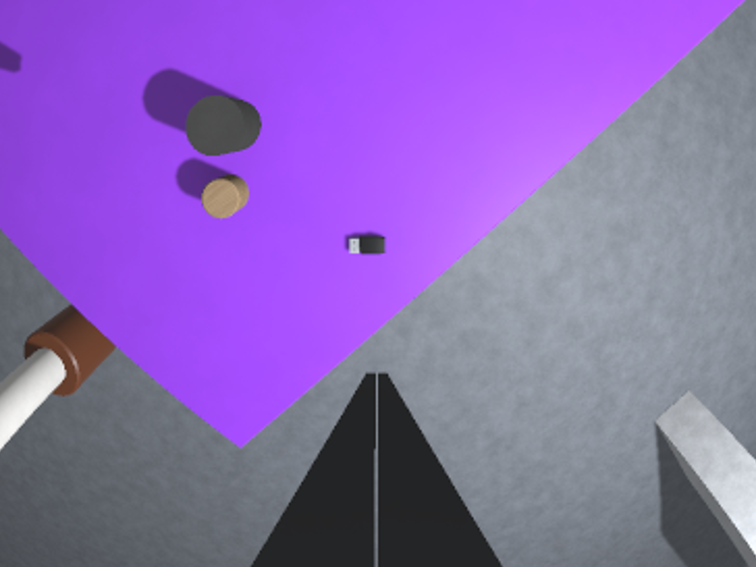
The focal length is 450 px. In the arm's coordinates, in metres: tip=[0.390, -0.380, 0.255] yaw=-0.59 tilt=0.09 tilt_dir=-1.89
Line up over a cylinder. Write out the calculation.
Cylinder: pixel (225, 196)
Going straight down, the gripper lands at: (368, 211)
Offset right in the picture ≈ -0.122 m
Offset up in the picture ≈ 0.023 m
Picture right, in the arm's axes = (cos(yaw), sin(yaw)) = (cos(-0.59), sin(-0.59)) = (0.831, -0.556)
Picture up, in the arm's axes = (-sin(yaw), cos(yaw)) = (0.556, 0.831)
Move = offset right × picture right + offset up × picture up = -0.122 × (0.831, -0.556) + 0.023 × (0.556, 0.831) = (-0.089, 0.087) m
Goal = tip + move = (0.390, -0.380) + (-0.089, 0.087) = (0.301, -0.293) m
Distance to move = √((-0.089)² + 0.087²) = 0.124 m
Already lined up (within 0.02 m)? 0.124 ≥ 0.02, so no
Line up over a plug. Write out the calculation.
Plug: pixel (368, 244)
Going straight down, the gripper lands at: (368, 211)
Offset right in the picture ≈ -0.001 m
Offset up in the picture ≈ -0.029 m
Picture right, in the arm's axes = (cos(yaw), sin(yaw)) = (cos(-0.59), sin(-0.59)) = (0.831, -0.556)
Picture up, in the arm's axes = (-sin(yaw), cos(yaw)) = (0.556, 0.831)
Move = offset right × picture right + offset up × picture up = -0.001 × (0.831, -0.556) + (-0.029) × (0.556, 0.831) = (-0.017, -0.024) m
Goal = tip + move = (0.390, -0.380) + (-0.017, -0.024) = (0.373, -0.404) m
Distance to move = √((-0.017)² + (-0.024)²) = 0.029 m
Already lined up (within 0.02 m)? 0.029 ≥ 0.02, so no
